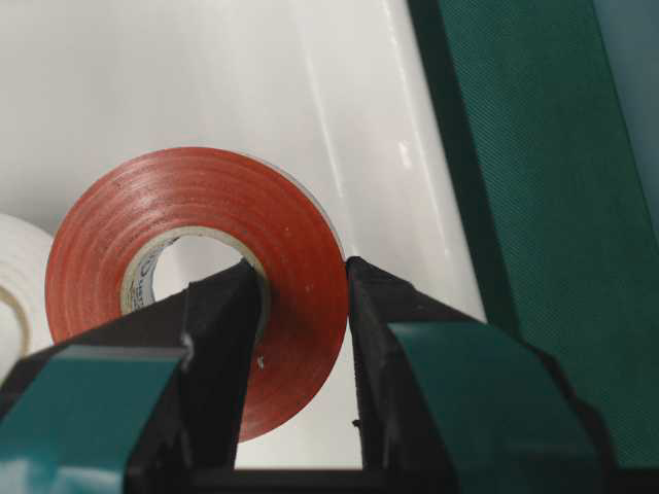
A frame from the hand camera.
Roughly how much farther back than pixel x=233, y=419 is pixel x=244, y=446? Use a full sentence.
How much farther pixel x=244, y=446 is than pixel x=233, y=419 from the camera: 104 mm.

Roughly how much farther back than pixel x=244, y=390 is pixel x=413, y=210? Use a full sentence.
How much farther pixel x=413, y=210 is than pixel x=244, y=390 from the camera: 109 mm.

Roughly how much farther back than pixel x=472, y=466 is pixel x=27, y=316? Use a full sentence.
How much farther pixel x=27, y=316 is than pixel x=472, y=466 from the camera: 121 mm.

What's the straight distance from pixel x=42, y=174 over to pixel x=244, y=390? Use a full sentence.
The actual distance between pixel x=42, y=174 and pixel x=244, y=390 is close to 135 mm.

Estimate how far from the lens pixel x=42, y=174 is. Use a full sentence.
Relative to the camera, pixel x=42, y=174 sits at a depth of 225 mm.

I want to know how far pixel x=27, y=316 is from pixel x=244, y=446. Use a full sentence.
From pixel x=27, y=316 to pixel x=244, y=446 it is 81 mm.

